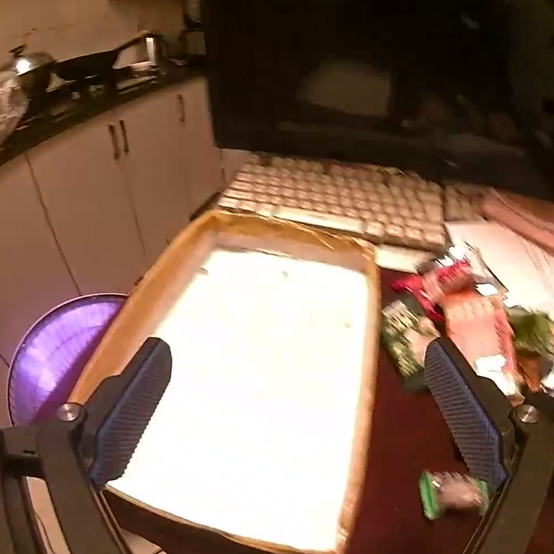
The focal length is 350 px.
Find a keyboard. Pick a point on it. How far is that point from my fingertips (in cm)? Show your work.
Where the fingertips would meet: at (295, 340), depth ~ 13.1 cm
Keyboard: at (376, 204), depth ~ 40.1 cm
Ahead = object depth - fingertip depth = 40.1 - 13.1 = 27.0 cm
Right of the fingertips ~ 9.5 cm
Down from the fingertips ~ -8.8 cm
Total distance = sqrt(ahead**2 + right**2 + down**2) = sqrt(27.0**2 + 9.5**2 + (-8.8)**2) = 29.9 cm
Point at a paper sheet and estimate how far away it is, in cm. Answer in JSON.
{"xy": [541, 280], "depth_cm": 31.4}
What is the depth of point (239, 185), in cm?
43.4
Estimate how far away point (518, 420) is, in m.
0.064
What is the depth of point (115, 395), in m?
0.076
